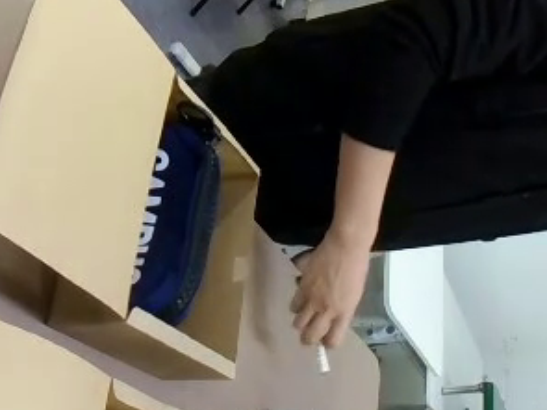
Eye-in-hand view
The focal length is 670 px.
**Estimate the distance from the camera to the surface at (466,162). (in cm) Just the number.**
82.9

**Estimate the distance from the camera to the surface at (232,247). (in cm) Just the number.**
73.3

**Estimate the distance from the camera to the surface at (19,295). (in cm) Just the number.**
51.7

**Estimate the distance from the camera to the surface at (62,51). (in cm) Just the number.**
46.8

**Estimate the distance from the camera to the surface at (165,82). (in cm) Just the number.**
60.4

